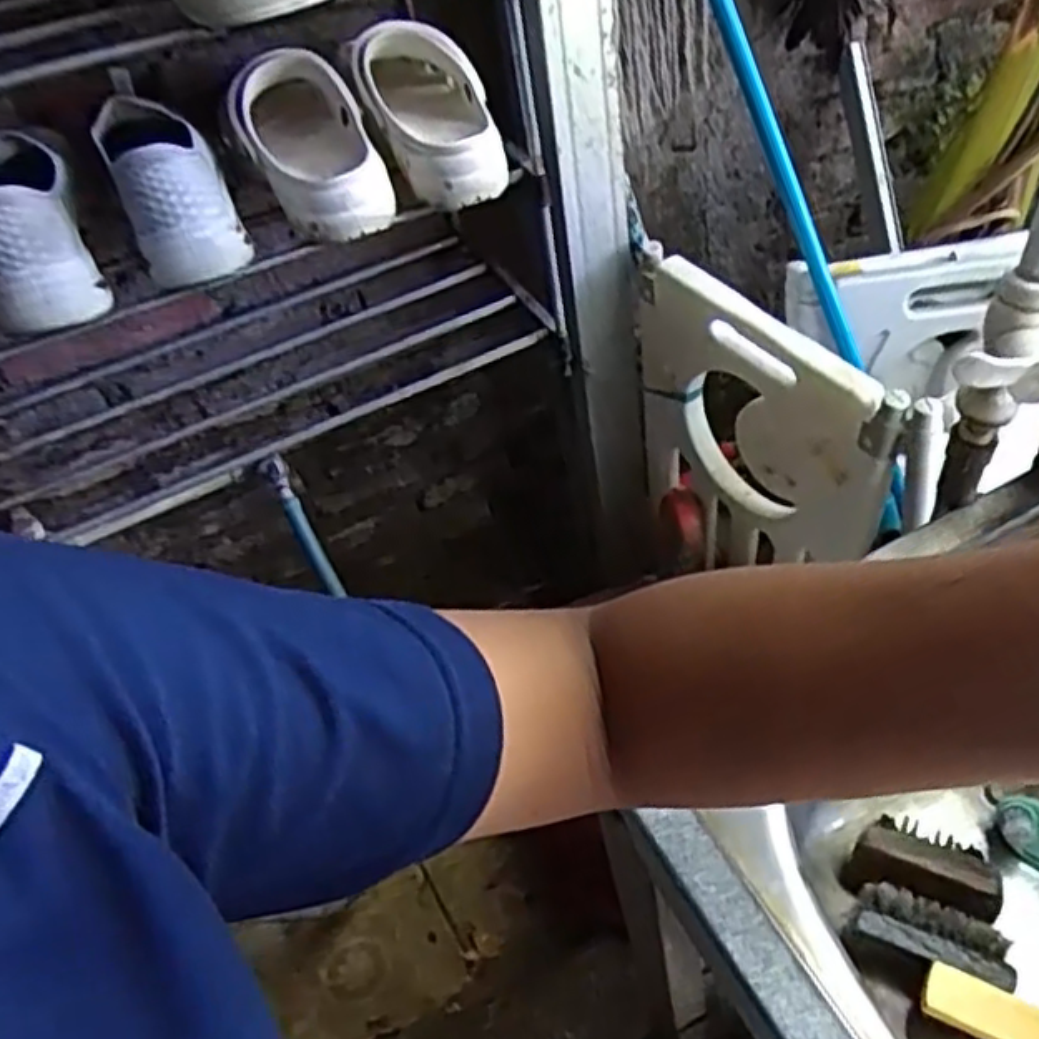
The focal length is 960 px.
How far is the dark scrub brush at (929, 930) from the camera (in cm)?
59.9
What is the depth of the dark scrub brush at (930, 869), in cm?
63.1
